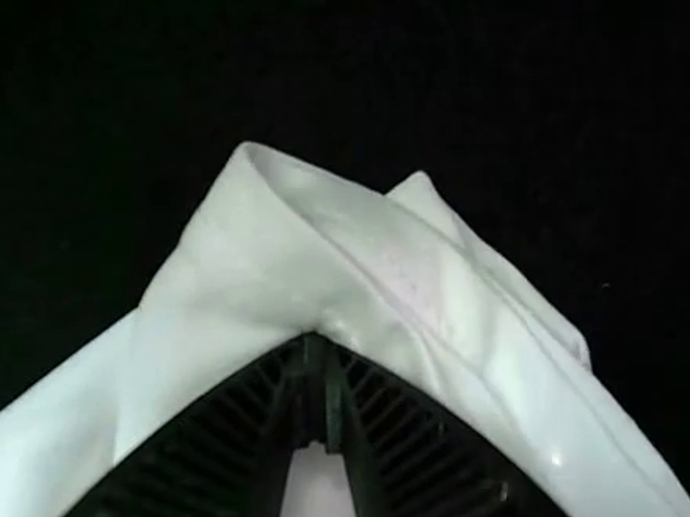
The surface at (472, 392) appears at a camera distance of 14 cm.
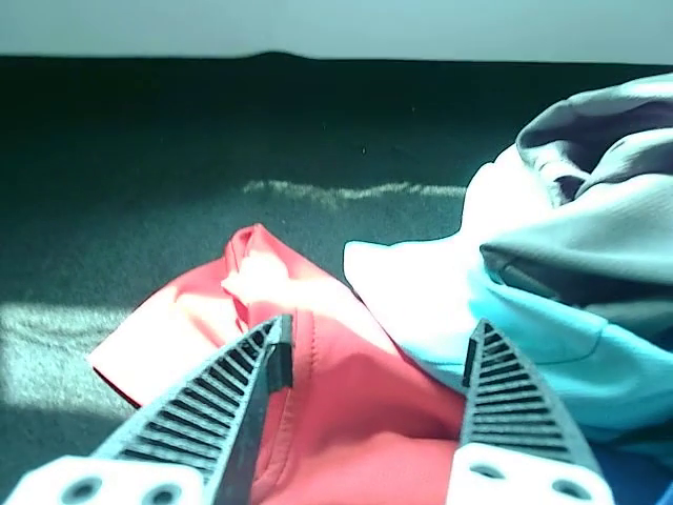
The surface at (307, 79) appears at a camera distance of 41 cm.
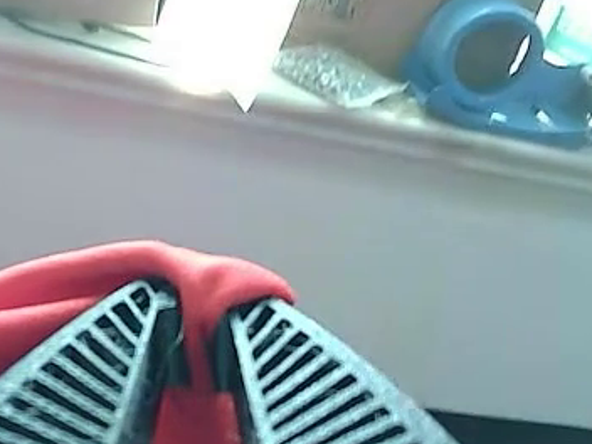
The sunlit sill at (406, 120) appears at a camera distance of 53 cm.
